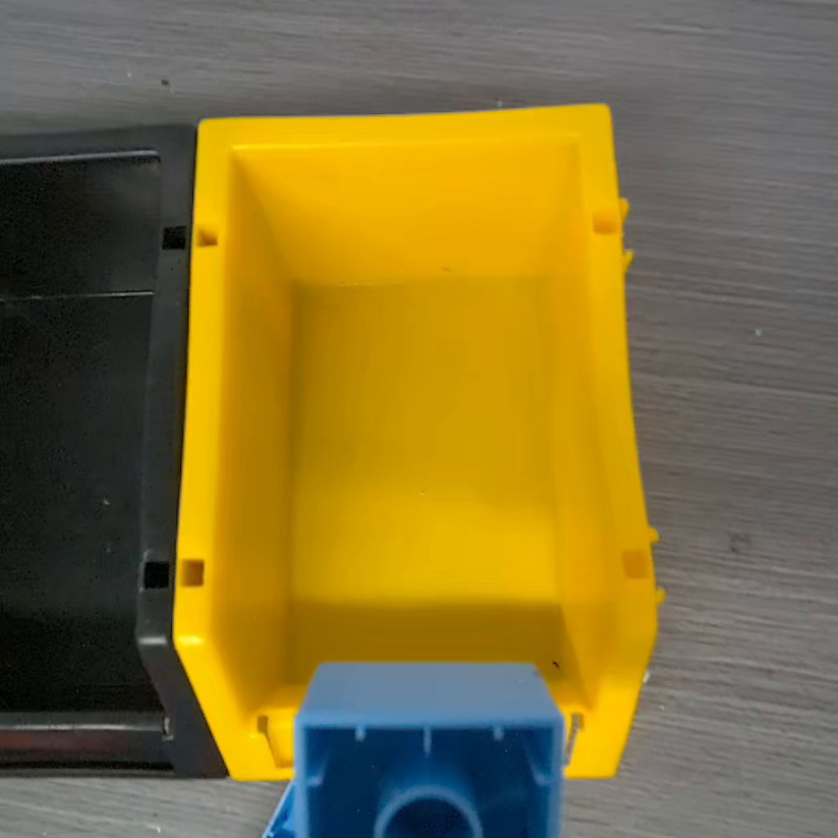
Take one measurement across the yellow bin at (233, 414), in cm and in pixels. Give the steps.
Physical size ≈ 12.0 cm
Edge pixels: (184, 443), (637, 442)
Size in pixels = √((637 − 184)² + (443 − 442)²) = 453 px
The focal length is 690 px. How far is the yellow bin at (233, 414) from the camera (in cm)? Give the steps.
Distance from the camera = focal length × physical size / size in pixels = 690 × 12.0 / 453 = 18.3 cm
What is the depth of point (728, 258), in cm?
27.0
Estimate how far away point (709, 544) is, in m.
0.25
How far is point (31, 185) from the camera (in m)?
0.21
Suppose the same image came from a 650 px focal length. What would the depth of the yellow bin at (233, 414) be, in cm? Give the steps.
Distance from the camera = focal length × physical size / size in pixels = 650 × 12.0 / 453 = 17.2 cm
